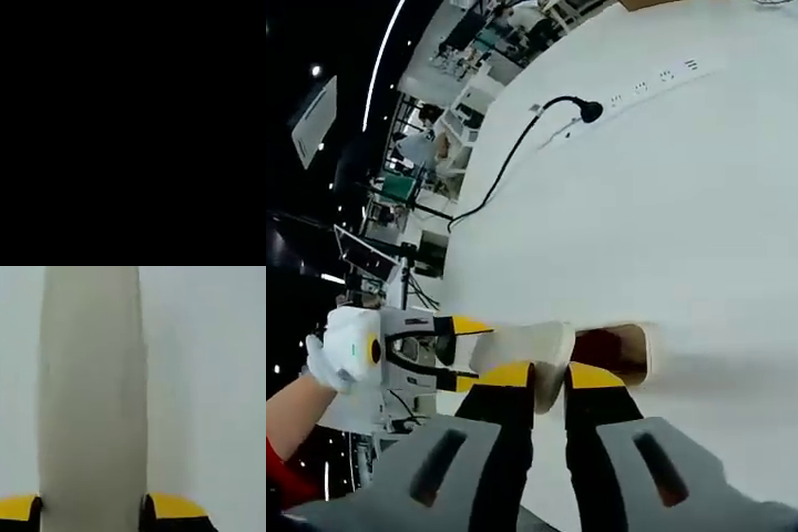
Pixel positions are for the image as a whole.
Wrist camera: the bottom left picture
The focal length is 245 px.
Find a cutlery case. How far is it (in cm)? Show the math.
Location: (90, 405)
Opposite edges: (38, 414), (146, 414)
Apparent size = 146 - 38 = 108 px
Real size ~ 5.0 cm
Distance = focal length * real size / apparent size = 245 * 5.0 / 108 = 11.3 cm
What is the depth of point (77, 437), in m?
0.10
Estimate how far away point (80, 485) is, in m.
0.10
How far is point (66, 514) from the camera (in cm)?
10.0
